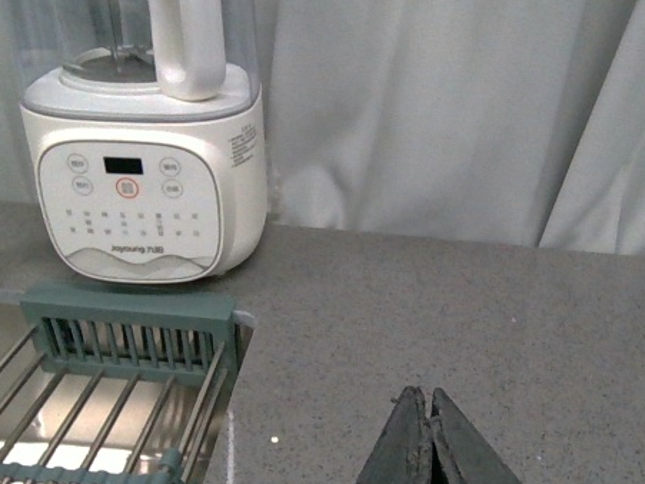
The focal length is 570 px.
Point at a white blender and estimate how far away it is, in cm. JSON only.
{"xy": [145, 132], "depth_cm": 45.0}
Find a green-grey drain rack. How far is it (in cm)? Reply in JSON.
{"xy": [97, 332], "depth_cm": 54.4}
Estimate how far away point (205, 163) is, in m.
0.47
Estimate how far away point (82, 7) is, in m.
0.55
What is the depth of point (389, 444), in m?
0.08
